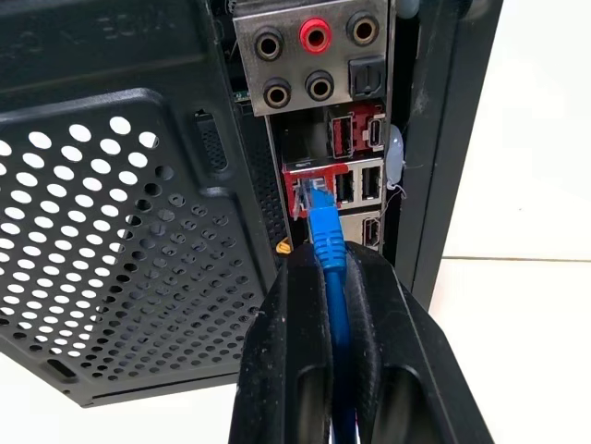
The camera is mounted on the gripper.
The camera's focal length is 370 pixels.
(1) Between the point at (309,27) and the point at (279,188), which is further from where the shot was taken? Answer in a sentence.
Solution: Given the point at (279,188) and the point at (309,27), the farther one from the lens is the point at (279,188).
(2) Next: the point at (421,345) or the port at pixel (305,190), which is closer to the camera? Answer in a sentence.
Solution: Looking at the point at (421,345) and the port at pixel (305,190), what sits nearer the lens is the point at (421,345).
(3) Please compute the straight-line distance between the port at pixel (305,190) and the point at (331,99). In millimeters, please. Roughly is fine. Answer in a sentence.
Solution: The distance of the port at pixel (305,190) from the point at (331,99) is about 29 millimetres.
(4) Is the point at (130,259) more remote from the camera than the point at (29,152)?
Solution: yes
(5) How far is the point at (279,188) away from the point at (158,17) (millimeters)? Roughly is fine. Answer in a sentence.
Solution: The estimated distance from the point at (158,17) to the point at (279,188) is 57 millimetres.
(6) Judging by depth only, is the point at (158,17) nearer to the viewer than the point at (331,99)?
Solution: yes
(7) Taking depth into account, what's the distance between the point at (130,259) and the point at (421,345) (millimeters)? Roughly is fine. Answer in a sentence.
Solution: The distance from the point at (130,259) to the point at (421,345) is 102 millimetres.
